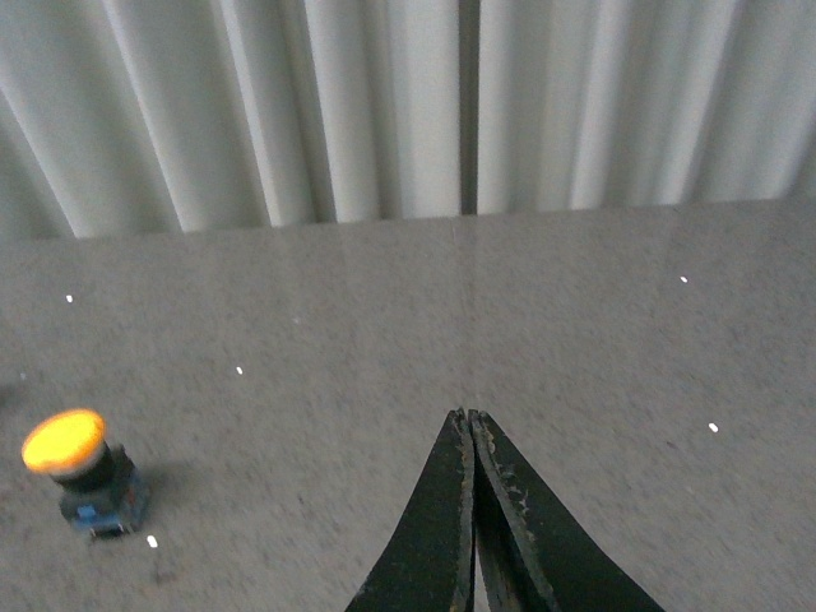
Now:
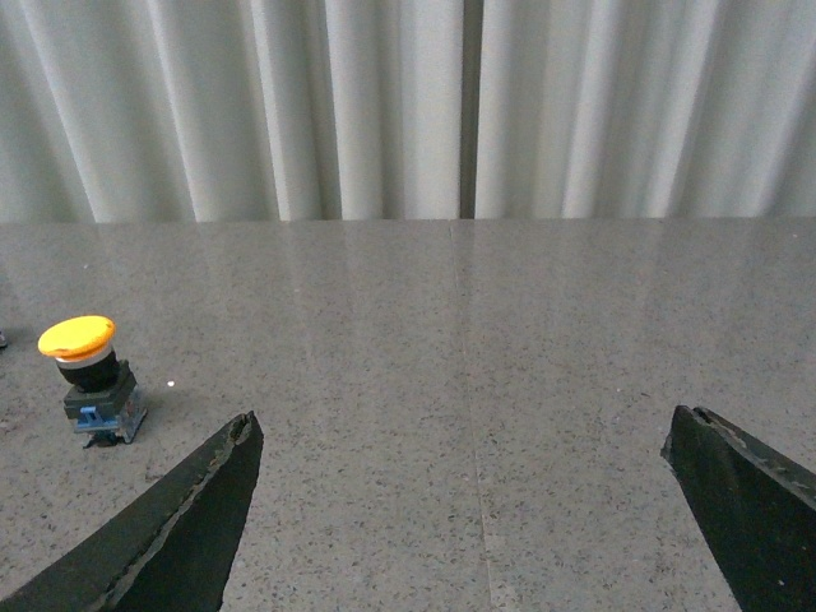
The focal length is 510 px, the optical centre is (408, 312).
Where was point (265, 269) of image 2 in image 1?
[260, 294]
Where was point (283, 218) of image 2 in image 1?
[274, 223]
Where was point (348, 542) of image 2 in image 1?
out of view
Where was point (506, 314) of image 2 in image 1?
[519, 343]
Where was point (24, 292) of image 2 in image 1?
[7, 335]
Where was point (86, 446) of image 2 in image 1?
[89, 540]
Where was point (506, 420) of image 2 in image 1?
hidden
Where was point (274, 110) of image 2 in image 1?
[256, 110]
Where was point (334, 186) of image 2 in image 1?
[326, 185]
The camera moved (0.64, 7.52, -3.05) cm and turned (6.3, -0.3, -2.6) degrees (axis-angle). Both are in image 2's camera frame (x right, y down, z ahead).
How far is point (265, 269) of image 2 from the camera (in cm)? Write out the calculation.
In image 1: (260, 294)
Lens distortion: small
With the camera's turn undone = (260, 294) rotated by (-6.3, 0.3, 2.6) degrees = (262, 343)
Shift in y = 343 - 269 = 74 px
Pixels from centre = 343 - 312 = 31 px
Depth = (focal length × move down - pixels from centre × move ahead) / shift = (510 × 7.52 - 31 × (-3.05)) / 74 = (3835.2 - (-94.55)) / 74 = 3929.75 / 74 = 53.1 cm
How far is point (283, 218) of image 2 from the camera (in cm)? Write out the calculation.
In image 1: (274, 223)
Lens distortion: small
With the camera's turn undone = (274, 223) rotated by (-6.3, 0.3, 2.6) degrees = (281, 274)
Shift in y = 274 - 218 = 56 px
Pixels from centre = 274 - 312 = -38 px
Depth = (focal length × move down - pixels from centre × move ahead) / shift = (510 × 7.52 - (-38) × (-3.05)) / 56 = (3835.2 - 115.9) / 56 = 3719.3 / 56 = 66.4 cm
